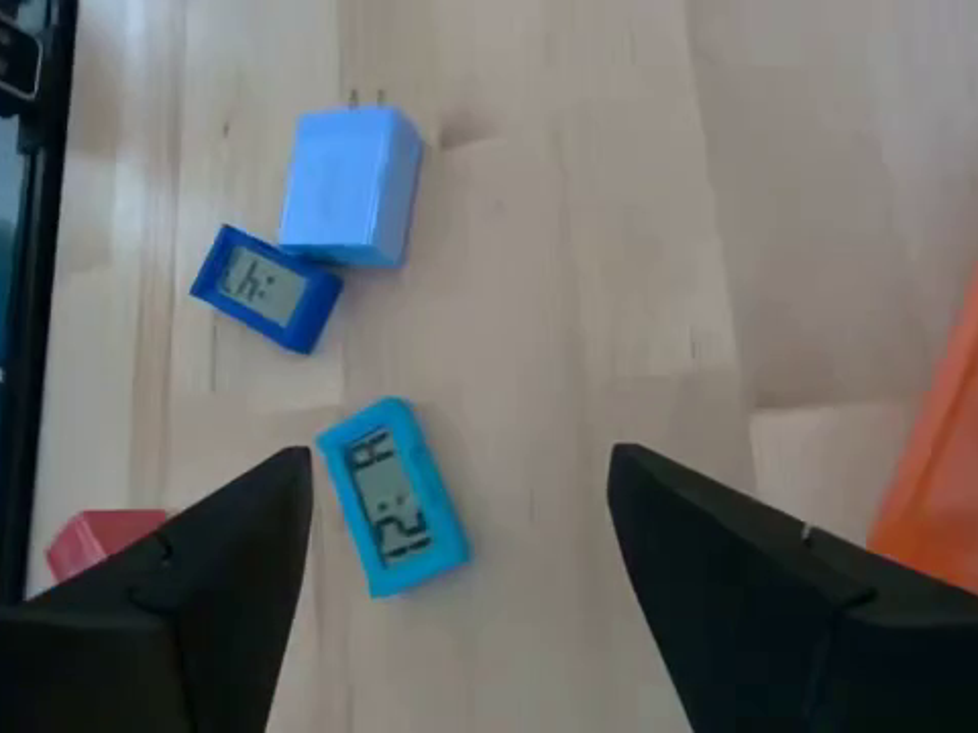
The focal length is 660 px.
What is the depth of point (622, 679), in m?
0.198
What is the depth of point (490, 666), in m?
0.216
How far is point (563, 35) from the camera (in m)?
0.249
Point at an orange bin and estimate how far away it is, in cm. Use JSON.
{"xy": [968, 526], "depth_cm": 17.0}
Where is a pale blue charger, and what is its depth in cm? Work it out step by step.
Location: (357, 153)
Opposite edges: (289, 172), (414, 193)
Span in the image = sqrt((414 - 289)**2 + (193 - 172)**2) = 127 px
Physical span ~ 5.0 cm
Distance from the camera = focal length * physical span / span in the image = 660 * 5.0 / 127 = 26.0 cm
